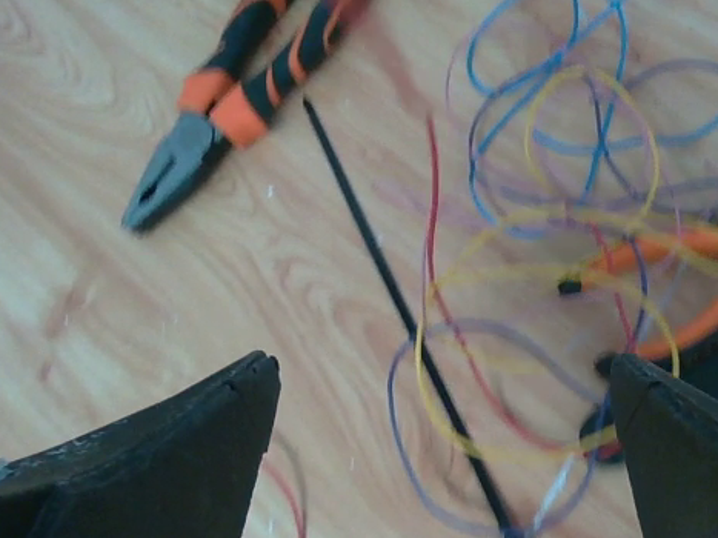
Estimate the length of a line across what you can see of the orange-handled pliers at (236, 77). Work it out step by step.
Physical size ≈ 4.6 cm
Edge pixels: (209, 58), (279, 106)
Apparent size = √((279 − 209)² + (106 − 58)²) = 85 px
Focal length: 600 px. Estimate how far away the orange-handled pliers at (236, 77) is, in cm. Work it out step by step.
Depth = focal length × physical size / apparent size = 600 × 4.6 / 85 = 32.5 cm
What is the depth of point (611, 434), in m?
0.240
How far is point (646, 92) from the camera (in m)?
0.291
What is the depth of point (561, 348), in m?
0.259
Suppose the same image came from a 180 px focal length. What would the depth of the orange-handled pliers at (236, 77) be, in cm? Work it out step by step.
Depth = focal length × physical size / apparent size = 180 × 4.6 / 85 = 9.7 cm
